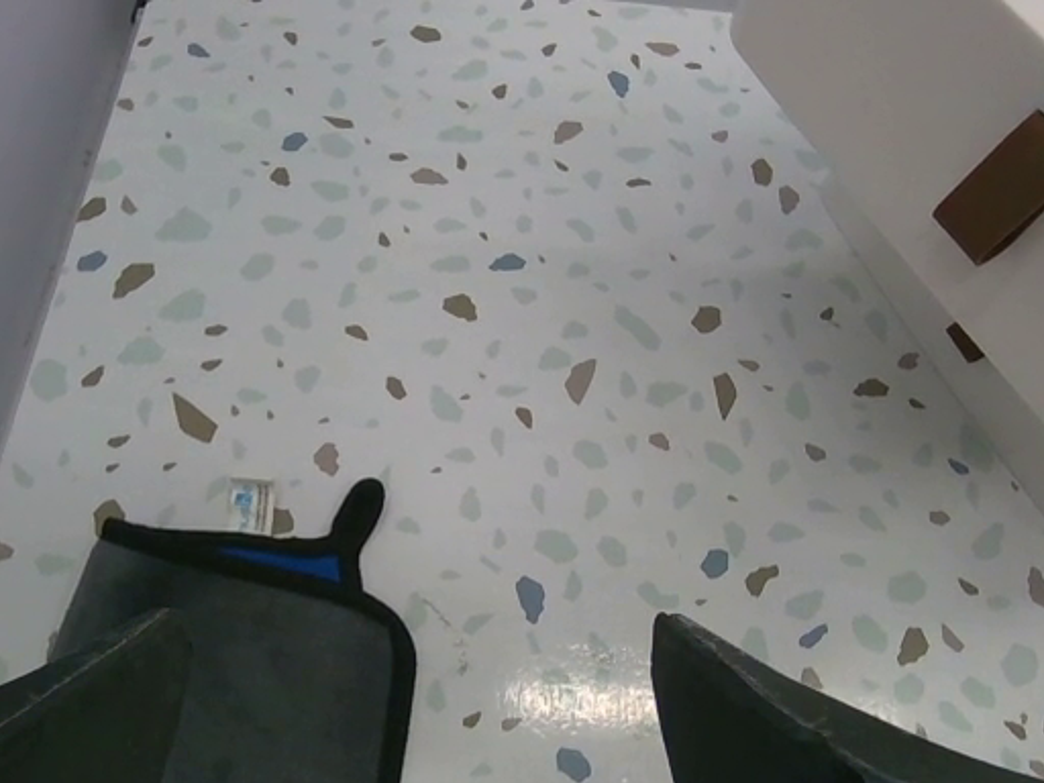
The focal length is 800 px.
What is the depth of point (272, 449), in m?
0.383
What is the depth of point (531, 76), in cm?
48.1
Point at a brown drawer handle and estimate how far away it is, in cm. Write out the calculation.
Location: (1016, 182)
Edge pixels: (983, 159), (1036, 215)
Apparent span = √((1036 − 983)² + (215 − 159)²) = 77 px
True span ≈ 2.1 cm
Depth = focal length × true span ÷ apparent span = 800 × 2.1 ÷ 77 = 21.8 cm
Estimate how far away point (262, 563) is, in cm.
35.3
